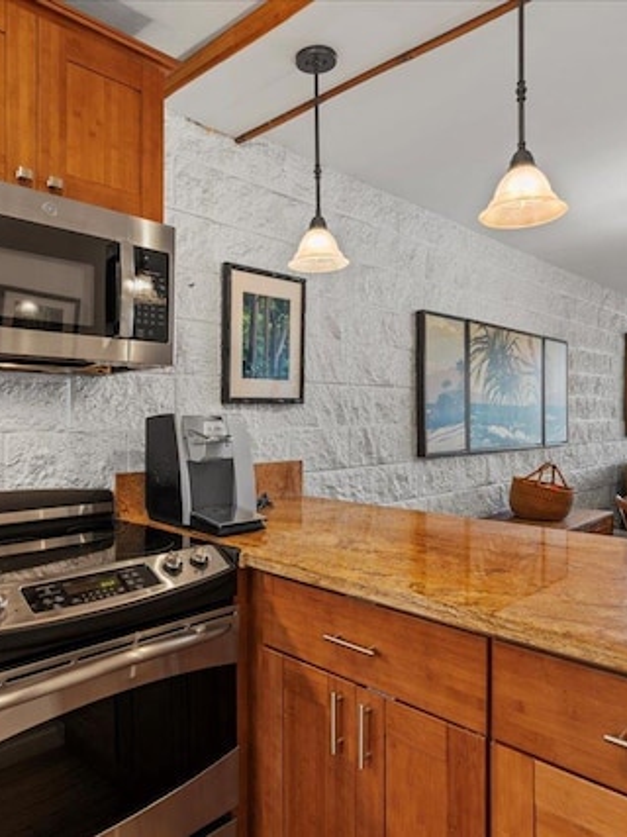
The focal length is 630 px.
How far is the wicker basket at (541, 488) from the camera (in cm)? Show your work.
Edges: (508, 492), (574, 492)
Real size ≈ 33.6 cm
Apparent size = 574 - 508 = 66 px
Depth = focal length · real size / apparent size = 630 · 33.6 / 66 = 320.7 cm
